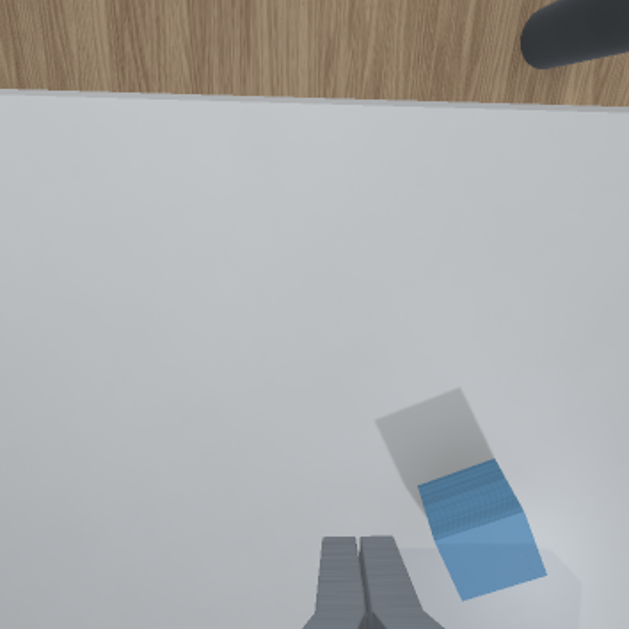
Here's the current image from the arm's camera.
* **camera range to the cube @ <480, 530>:** 220 millimeters
* **camera range to the surface at <6, 453>:** 250 millimeters
* **camera range to the surface at <626, 302>:** 230 millimeters
* **camera range to the surface at <214, 446>:** 250 millimeters
* **camera range to the surface at <331, 105>:** 204 millimeters
* **camera range to the surface at <127, 402>:** 242 millimeters
* **point-to-point distance the surface at <452, 279>–the cube @ <480, 530>:** 105 millimeters
